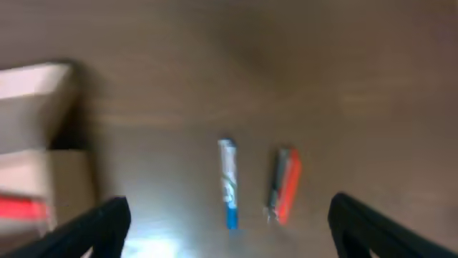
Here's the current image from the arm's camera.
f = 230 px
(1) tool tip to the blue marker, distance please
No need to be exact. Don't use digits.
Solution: twenty-eight centimetres
